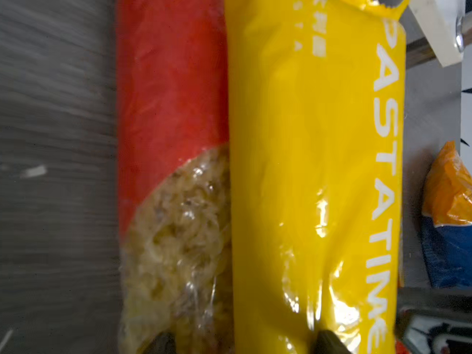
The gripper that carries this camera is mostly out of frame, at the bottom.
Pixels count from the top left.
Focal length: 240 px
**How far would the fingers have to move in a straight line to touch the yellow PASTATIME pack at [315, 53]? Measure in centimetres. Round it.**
Roughly 10 centimetres.

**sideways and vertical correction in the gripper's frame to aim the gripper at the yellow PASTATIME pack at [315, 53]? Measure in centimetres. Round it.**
Right by 2 centimetres and up by 9 centimetres.

